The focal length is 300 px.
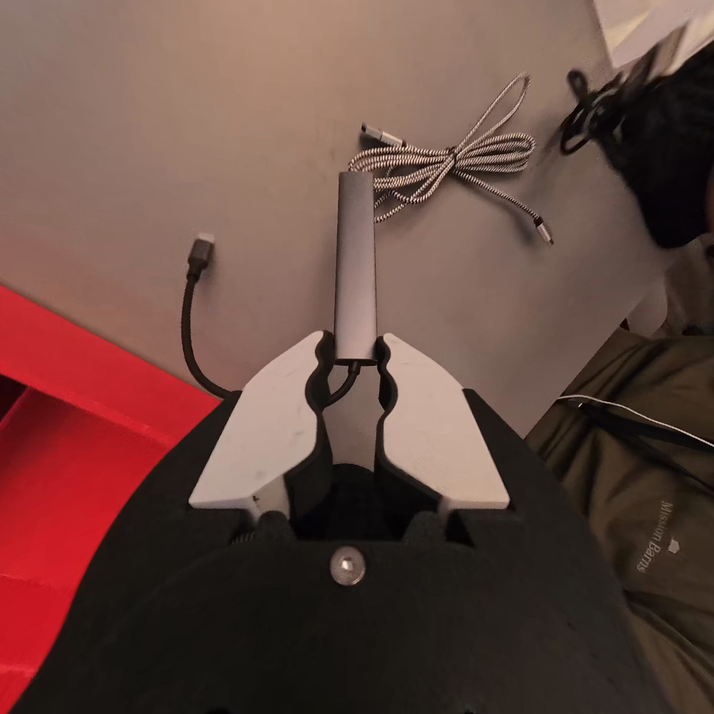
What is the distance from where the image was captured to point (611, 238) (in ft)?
1.031

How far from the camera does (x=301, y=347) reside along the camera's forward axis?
114 millimetres

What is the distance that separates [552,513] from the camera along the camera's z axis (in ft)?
0.201

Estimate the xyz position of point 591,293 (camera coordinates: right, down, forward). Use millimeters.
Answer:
(255, -69, 326)

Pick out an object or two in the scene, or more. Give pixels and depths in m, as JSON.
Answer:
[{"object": "red bin", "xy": [58, 444], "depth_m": 0.206}, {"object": "slim grey hub", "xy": [355, 263], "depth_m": 0.155}]

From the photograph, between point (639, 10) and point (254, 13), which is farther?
point (639, 10)

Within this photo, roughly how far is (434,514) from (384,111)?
0.863ft

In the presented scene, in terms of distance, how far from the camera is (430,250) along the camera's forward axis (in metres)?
0.256

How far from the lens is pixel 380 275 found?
24.8 cm

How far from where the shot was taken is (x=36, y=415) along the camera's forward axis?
0.198 metres

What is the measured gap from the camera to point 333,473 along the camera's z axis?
0.883 ft

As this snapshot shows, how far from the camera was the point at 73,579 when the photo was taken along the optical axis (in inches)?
9.07

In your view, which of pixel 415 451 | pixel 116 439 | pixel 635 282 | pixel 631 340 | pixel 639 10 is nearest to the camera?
pixel 415 451

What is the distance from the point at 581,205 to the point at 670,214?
0.104 metres

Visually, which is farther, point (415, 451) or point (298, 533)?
point (298, 533)

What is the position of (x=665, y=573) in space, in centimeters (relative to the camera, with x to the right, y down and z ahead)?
(27.9, 19.6, 27.1)

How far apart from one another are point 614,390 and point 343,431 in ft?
1.126

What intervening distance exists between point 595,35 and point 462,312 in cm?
25.1
